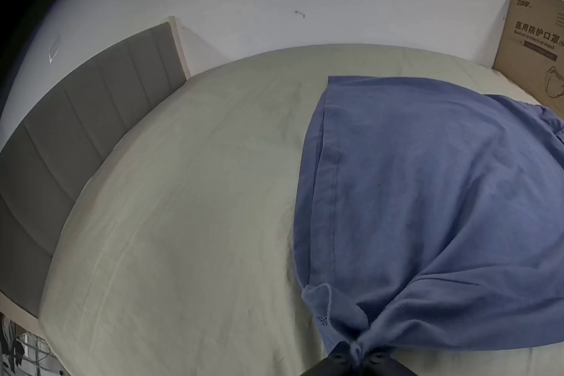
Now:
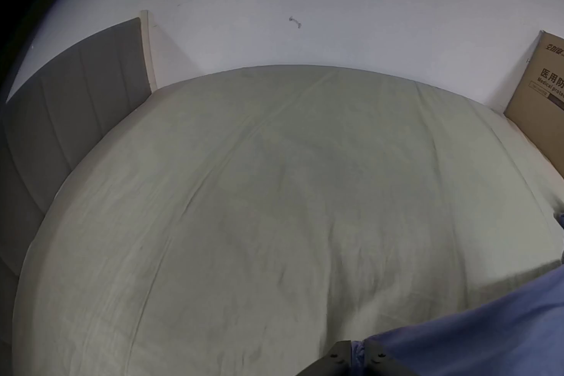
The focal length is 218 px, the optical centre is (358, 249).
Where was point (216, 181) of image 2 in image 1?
[261, 95]
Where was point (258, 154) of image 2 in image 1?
[286, 83]
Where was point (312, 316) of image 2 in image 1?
[312, 120]
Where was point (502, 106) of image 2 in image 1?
[490, 61]
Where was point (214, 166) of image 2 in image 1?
[258, 91]
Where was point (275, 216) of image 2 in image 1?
[296, 98]
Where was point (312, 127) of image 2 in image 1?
[318, 71]
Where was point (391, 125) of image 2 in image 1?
[373, 67]
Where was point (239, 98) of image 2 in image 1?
[267, 67]
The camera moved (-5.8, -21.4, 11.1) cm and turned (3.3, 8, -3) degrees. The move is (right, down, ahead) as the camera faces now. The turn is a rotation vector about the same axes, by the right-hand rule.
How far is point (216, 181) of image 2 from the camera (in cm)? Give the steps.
In image 1: (261, 95)
Lens distortion: too large to triangulate
Estimated depth: about 20.4 cm
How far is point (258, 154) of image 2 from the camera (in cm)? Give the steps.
In image 1: (286, 83)
Lens distortion: too large to triangulate
Estimated depth: about 23.8 cm
